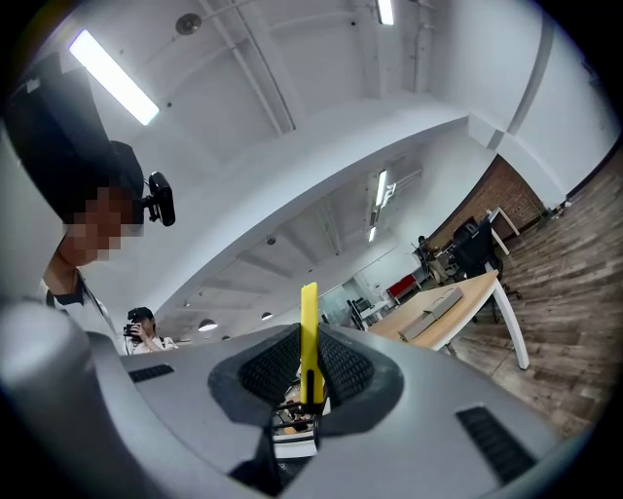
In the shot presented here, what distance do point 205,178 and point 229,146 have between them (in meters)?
0.657

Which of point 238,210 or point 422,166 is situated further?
point 422,166

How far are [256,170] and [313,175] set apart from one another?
2.977ft

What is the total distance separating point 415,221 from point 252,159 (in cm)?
558.8

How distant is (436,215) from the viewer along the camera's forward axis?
363.3cm

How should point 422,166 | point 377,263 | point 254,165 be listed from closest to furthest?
1. point 254,165
2. point 422,166
3. point 377,263

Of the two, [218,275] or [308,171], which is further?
[218,275]

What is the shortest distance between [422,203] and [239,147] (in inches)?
201.71

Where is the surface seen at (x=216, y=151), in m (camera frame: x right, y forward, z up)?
(-1.391, 1.744, 1.516)

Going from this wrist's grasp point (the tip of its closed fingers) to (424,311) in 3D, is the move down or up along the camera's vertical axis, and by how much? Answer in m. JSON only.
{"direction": "down", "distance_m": 0.315}

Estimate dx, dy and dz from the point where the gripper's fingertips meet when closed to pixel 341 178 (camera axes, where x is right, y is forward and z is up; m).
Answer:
(0.341, 1.308, 0.814)

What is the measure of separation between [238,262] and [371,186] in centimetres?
453.7

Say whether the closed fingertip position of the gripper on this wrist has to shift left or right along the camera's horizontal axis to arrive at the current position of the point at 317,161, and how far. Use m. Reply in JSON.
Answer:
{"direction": "right", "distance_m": 0.104}

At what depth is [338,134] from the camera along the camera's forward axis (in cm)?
155.3

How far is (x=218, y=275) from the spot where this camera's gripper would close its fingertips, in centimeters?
499.6

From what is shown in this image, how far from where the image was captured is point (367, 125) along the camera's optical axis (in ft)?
4.856

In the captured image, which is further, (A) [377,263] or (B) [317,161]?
(A) [377,263]

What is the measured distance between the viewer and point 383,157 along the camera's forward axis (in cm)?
139.2

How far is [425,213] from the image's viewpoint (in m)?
4.020

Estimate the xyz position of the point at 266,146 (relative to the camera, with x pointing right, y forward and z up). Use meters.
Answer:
(-0.648, 1.905, 1.600)

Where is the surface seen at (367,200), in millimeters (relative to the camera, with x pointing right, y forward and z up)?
(1921, 4494, 1703)

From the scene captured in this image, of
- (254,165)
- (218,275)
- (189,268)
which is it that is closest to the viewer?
(189,268)

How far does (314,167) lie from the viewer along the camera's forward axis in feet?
4.728

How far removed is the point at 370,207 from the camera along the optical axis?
15.613 ft

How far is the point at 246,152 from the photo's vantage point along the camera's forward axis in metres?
1.955

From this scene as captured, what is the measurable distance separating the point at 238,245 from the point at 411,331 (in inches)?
65.43

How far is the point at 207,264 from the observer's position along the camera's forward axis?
149.0 cm
